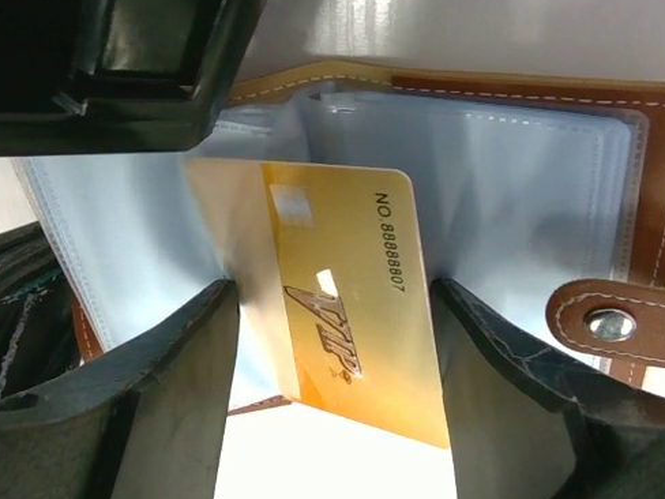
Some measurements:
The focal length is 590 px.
> Depth check: is point x=33, y=251 in front of point x=361, y=105 from the camera's point of view? Answer in JSON.
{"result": false}
> Find the distance between point x=349, y=85 and the camera. In mm, please. No need to be exact. Answer in JSON.
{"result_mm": 127}
> Depth estimate for point x=269, y=119, please. In mm, please. No need to be exact. Answer in JSON.
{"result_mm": 126}
> Next: depth of point x=404, y=220 minus depth of point x=104, y=36. In mm, please. No need to be exact. Answer in JSON.
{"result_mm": 28}
> Distance of point x=395, y=162 from camera < 90 millimetres? Answer in JSON.
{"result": false}
> What distance separates point x=33, y=251 from point x=395, y=162 in mm? No need to be exact. Answer in JSON.
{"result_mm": 103}
